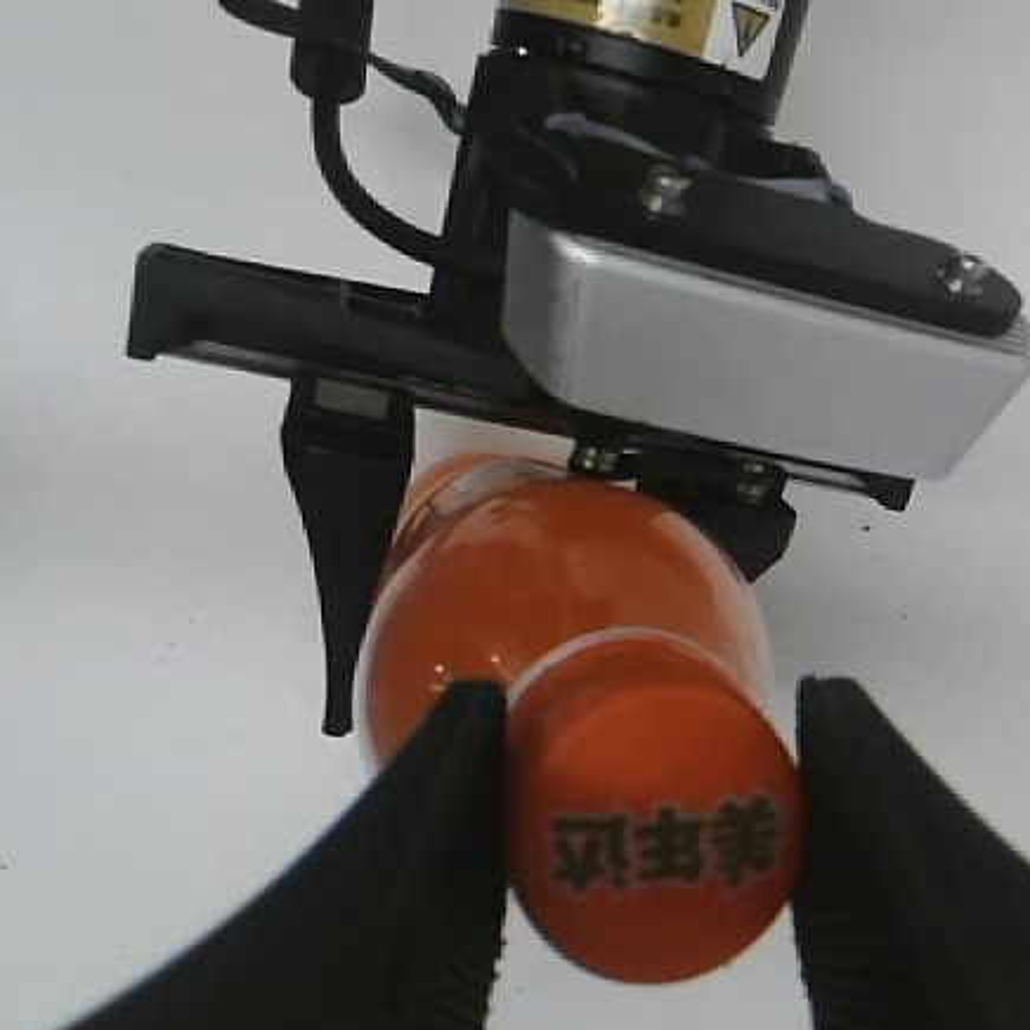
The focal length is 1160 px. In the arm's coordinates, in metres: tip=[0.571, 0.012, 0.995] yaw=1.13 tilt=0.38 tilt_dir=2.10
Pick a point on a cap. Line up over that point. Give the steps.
Cap: at (655, 837)
Going straight down, the gripper lands at: (655, 768)
Offset right in the picture ≈ -0.004 m
Offset up in the picture ≈ -0.002 m
Picture right, in the arm's axes = (cos(yaw), sin(yaw)) = (cos(1.13), sin(1.13)) = (0.427, 0.904)
Picture up, in the arm's axes = (-sin(yaw), cos(yaw)) = (-0.904, 0.427)
Move = offset right · picture right + offset up · picture up = -0.004 · (0.427, 0.904) + (-0.002) · (-0.904, 0.427) = (0.000, -0.004) m
New position = tip + move = (0.571, 0.012) + (0.000, -0.004) = (0.571, 0.008) m
Distance to move = √(0.000² + (-0.004)²) = 0.004 m
Lined up before moving (within 0.02 m)? 0.004 < 0.02, so yes
